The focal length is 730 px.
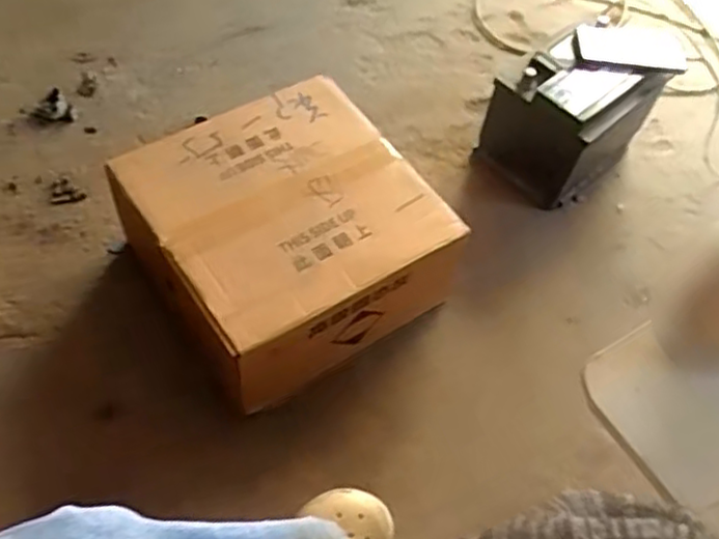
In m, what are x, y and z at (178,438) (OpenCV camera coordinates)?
(-0.219, 0.205, 0.880)

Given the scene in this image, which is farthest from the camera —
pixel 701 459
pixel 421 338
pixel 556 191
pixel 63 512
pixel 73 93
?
pixel 73 93

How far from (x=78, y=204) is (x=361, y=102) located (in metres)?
0.466

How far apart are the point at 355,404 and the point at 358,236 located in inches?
8.42

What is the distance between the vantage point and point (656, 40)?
40.28 inches

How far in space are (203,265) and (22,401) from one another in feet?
1.062

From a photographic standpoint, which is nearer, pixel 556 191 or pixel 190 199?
pixel 190 199

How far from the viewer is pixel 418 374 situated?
92.5 cm

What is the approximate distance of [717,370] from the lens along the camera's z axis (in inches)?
18.59

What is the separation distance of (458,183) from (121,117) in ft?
1.767

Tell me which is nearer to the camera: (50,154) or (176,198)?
(176,198)

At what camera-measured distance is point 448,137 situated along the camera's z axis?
3.806 feet

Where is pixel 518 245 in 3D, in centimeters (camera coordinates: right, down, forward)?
(23.4, -3.6, 107.3)

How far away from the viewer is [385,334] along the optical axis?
3.139 feet

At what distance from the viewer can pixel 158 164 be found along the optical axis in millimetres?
896

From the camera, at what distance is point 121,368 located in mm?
887

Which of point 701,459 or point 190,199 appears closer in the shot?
point 701,459

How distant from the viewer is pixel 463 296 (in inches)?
39.78

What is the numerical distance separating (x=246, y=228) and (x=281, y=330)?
13.6 centimetres

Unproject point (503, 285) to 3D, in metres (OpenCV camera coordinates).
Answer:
(0.206, 0.023, 1.037)

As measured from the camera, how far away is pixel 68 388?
0.903m

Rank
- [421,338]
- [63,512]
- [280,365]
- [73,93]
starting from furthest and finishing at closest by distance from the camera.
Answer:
[73,93], [421,338], [280,365], [63,512]

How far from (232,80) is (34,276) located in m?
0.442
